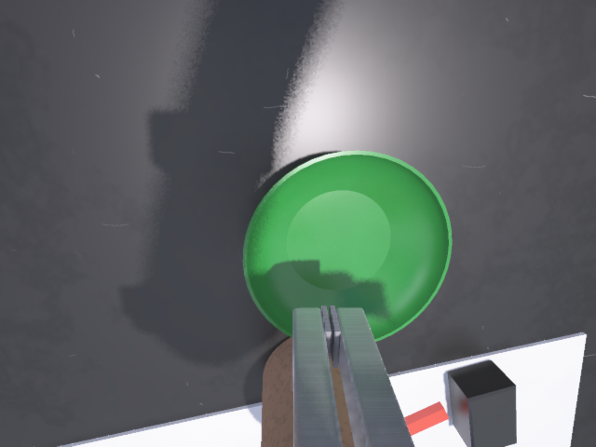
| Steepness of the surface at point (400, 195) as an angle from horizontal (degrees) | 40° |
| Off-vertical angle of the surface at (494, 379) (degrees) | 0° |
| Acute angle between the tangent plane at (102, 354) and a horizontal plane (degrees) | 0° |
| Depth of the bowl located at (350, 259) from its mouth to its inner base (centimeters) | 2.2 cm |
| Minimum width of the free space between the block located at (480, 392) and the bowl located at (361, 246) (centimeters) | 6.9 cm |
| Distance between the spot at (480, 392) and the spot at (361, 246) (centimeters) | 11.5 cm |
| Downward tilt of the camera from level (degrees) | 72° |
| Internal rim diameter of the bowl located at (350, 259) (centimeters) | 9.7 cm |
